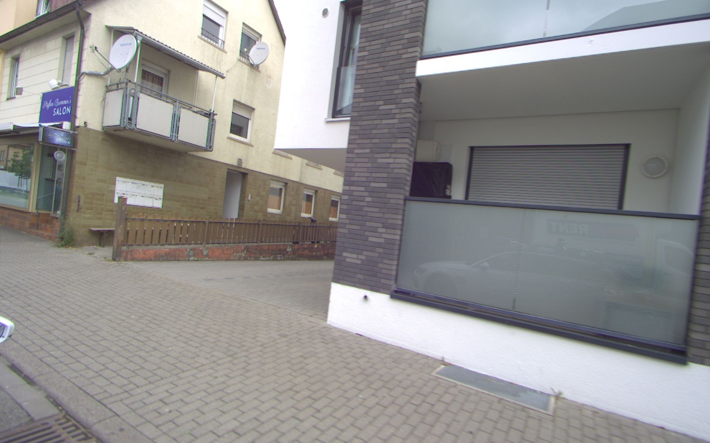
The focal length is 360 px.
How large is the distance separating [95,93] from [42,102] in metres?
2.54

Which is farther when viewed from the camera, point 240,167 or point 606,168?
point 240,167

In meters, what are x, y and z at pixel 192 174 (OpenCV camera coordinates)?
(-5.36, -1.80, 11.89)

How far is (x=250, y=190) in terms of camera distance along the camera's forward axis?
14.0m

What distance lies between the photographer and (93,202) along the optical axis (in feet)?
31.4

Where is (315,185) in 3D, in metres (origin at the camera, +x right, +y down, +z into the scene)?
(-1.98, -2.16, 17.65)

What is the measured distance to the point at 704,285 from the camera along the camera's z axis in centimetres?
311

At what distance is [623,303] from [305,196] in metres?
17.1

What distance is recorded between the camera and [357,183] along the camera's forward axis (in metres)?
4.92

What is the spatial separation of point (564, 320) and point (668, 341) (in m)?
0.82

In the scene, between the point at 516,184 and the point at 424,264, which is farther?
the point at 516,184

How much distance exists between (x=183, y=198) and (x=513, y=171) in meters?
10.0

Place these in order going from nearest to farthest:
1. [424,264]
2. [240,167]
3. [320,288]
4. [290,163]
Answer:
[424,264] → [320,288] → [240,167] → [290,163]

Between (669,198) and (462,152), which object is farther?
(462,152)

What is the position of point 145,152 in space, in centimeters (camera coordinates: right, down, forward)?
(-615, -220, 1060)

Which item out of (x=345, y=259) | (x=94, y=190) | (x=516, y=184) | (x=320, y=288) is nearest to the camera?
(x=345, y=259)

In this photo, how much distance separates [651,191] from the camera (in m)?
4.72

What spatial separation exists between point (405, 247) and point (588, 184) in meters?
2.87

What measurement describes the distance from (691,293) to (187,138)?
11.0 m

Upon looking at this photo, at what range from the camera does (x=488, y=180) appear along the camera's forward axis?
234 inches

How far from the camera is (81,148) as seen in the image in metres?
9.24

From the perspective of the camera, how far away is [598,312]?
357 centimetres

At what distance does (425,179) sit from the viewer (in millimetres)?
5769
